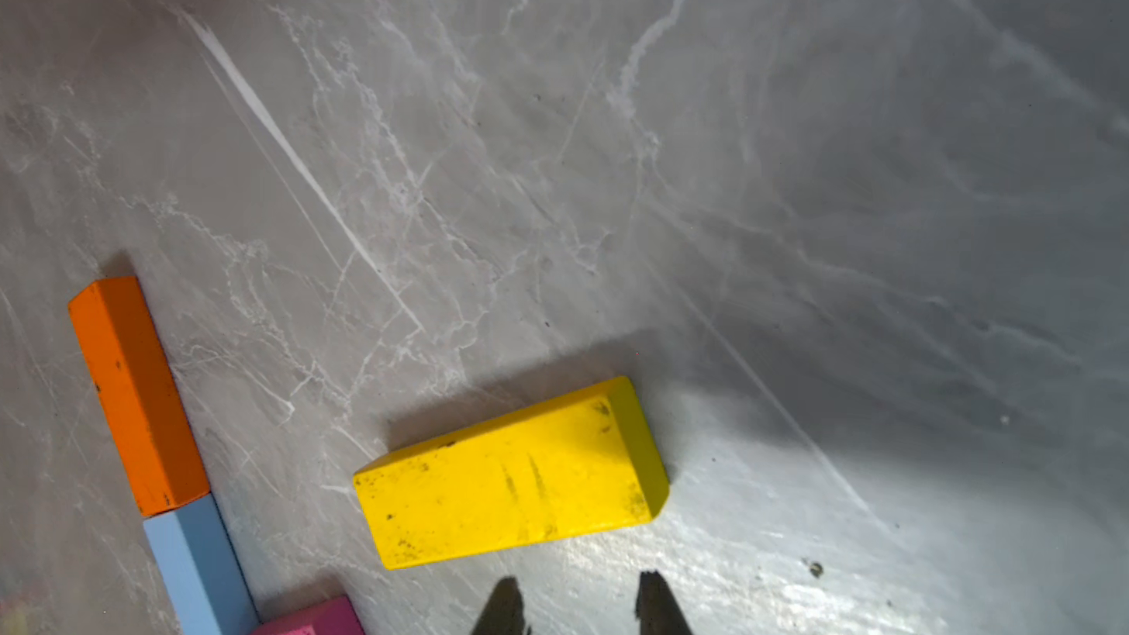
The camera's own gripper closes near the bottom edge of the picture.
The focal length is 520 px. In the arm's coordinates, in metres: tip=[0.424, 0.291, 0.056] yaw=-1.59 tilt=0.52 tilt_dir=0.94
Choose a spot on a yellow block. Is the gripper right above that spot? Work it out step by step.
Yellow block: pixel (549, 472)
Going straight down, the gripper lands at: (632, 533)
Error right in the image ≈ -0.022 m
Error up in the image ≈ 0.010 m
Image right, in the arm's axes = (cos(yaw), sin(yaw)) = (cos(-1.59), sin(-1.59)) = (-0.019, -1.000)
Image up, in the arm's axes = (-sin(yaw), cos(yaw)) = (1.000, -0.019)
Move = error right × image right + error up × image up = -0.022 × (-0.019, -1.000) + 0.010 × (1.000, -0.019) = (0.010, 0.022) m
Goal = tip + move = (0.424, 0.291) + (0.010, 0.022) = (0.434, 0.313) m
Length of the move = √(0.010² + 0.022²) = 0.024 m
Lined up (within 0.02 m)? 0.024 ≥ 0.02, so no
